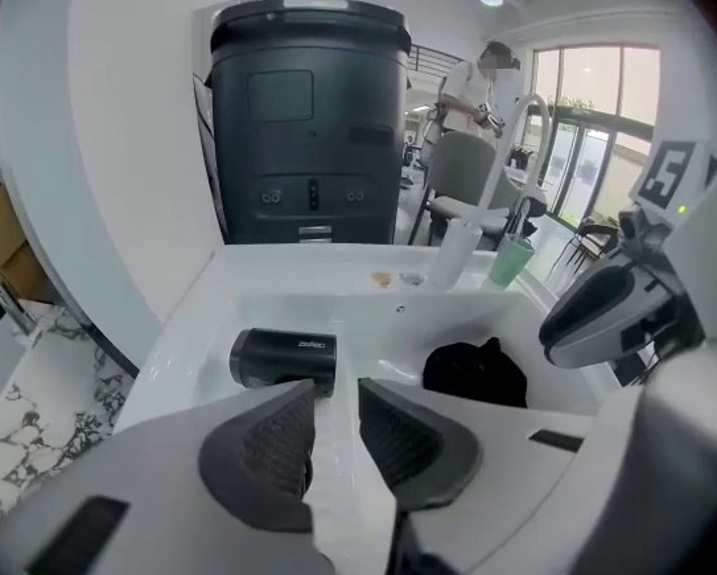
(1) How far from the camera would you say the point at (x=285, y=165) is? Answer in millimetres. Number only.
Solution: 433
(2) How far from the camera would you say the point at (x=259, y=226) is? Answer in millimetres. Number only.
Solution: 519
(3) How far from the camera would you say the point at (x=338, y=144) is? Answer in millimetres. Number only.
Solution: 429
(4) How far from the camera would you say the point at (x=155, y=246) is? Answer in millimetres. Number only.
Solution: 172
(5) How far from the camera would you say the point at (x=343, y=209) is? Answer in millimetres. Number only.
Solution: 548
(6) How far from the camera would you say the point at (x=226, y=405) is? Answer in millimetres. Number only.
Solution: 67
